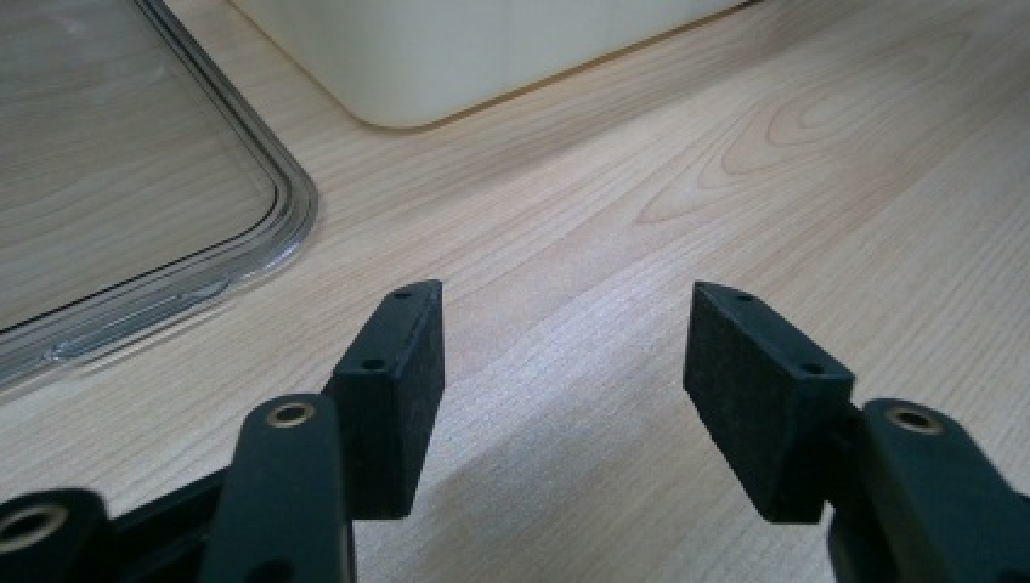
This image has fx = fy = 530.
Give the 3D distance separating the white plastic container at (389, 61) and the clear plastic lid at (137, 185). Straight line: 9.3 centimetres.
